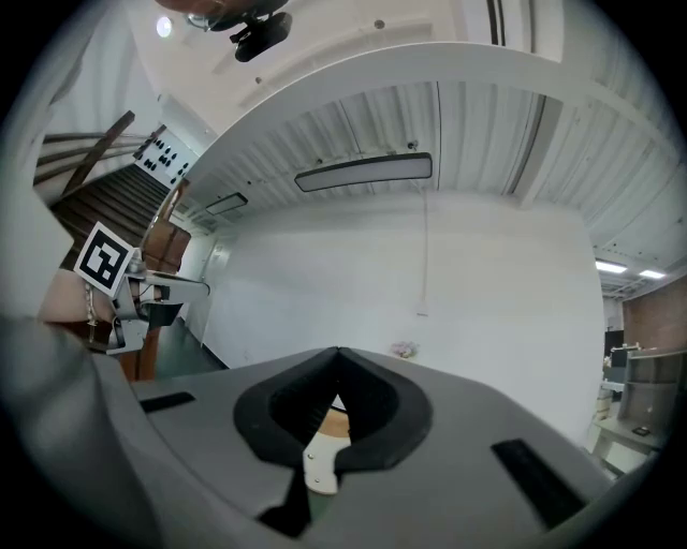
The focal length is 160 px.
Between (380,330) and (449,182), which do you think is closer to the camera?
(380,330)

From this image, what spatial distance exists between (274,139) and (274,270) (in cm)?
152.2

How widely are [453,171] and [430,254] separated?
899 millimetres

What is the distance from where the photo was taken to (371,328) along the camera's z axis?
1291 mm

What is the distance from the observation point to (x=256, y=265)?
2.188 m

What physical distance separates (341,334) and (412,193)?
166.1cm

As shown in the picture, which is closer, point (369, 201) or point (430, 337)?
point (430, 337)

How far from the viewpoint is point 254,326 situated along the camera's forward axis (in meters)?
1.779

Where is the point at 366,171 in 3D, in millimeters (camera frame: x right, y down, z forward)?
(187, -787, 1162)

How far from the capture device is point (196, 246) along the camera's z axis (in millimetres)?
3721

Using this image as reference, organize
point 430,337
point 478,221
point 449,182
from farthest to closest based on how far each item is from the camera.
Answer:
point 449,182, point 478,221, point 430,337

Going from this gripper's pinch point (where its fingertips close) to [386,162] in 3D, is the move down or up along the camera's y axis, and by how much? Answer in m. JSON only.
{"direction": "up", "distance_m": 0.847}

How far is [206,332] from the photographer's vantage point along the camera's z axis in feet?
7.069

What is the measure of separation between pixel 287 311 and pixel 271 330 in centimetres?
30.5

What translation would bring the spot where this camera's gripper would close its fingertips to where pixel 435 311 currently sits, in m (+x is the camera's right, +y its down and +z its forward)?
(0.734, 0.275, 1.047)

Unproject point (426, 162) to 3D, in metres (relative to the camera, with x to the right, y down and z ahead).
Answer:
(0.589, -0.758, 0.942)

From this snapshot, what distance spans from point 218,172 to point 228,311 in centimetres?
209.5

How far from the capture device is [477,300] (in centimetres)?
104.7

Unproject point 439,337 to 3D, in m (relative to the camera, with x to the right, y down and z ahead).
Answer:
(0.731, 0.511, 1.069)

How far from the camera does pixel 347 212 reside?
1.886m

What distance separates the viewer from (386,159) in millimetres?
1038

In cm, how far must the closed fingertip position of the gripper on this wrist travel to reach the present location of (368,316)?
130.0

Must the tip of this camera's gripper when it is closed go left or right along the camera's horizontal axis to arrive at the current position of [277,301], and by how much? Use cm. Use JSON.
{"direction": "left", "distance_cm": 75.2}

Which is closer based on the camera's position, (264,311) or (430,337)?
(430,337)

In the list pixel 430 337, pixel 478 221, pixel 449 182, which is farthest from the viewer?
pixel 449 182

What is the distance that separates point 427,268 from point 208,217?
437.8 cm

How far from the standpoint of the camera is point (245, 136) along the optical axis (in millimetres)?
1091
